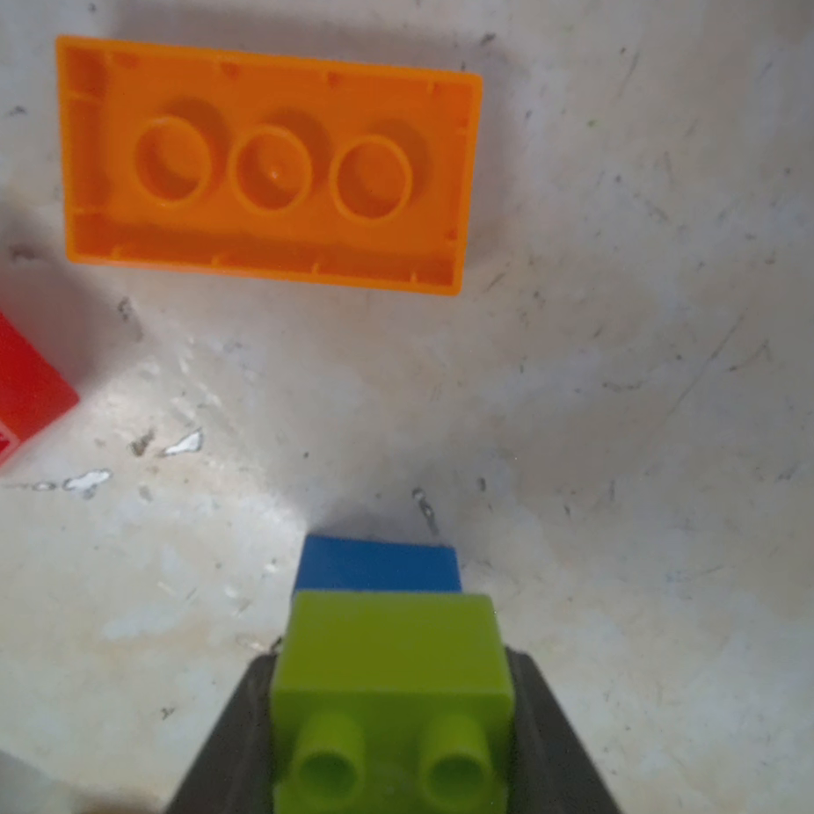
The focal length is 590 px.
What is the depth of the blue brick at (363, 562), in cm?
11.6
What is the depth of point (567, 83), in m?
0.102
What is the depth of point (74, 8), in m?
0.100
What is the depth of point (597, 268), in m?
0.109
